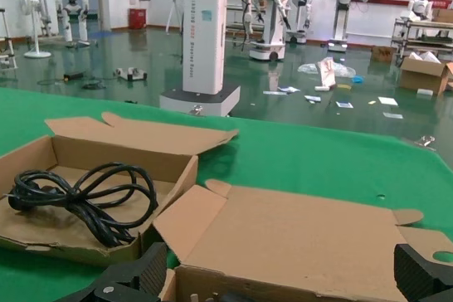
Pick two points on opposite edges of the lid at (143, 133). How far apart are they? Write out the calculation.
True span ≈ 31.3 cm
Edge pixels: (46, 120), (222, 144)
Span in the image = √((222 − 46)² + (144 − 120)²) = 178 px
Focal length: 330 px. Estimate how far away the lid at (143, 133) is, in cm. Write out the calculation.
Distance = focal length × true span ÷ span in the image = 330 × 31.3 ÷ 178 = 58.0 cm
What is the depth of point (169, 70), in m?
4.535
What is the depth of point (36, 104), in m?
0.789
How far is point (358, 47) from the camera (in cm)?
672.5
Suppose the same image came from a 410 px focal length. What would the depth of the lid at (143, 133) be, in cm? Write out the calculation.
Distance = focal length × true span ÷ span in the image = 410 × 31.3 ÷ 178 = 72.1 cm
